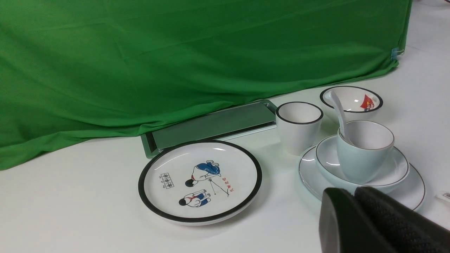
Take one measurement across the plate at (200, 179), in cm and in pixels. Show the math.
True span ~ 18.6 cm
Edge pixels: (138, 185), (261, 181)
Apparent span = sqrt((261 - 138)**2 + (185 - 181)**2) = 123 px
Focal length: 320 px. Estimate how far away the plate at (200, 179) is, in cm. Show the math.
Distance = focal length * true span / apparent span = 320 * 18.6 / 123 = 48.4 cm
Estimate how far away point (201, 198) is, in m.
0.475
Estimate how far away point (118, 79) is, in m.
0.609
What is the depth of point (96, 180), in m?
0.532
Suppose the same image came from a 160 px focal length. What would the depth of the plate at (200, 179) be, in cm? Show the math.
Distance = focal length * true span / apparent span = 160 * 18.6 / 123 = 24.2 cm
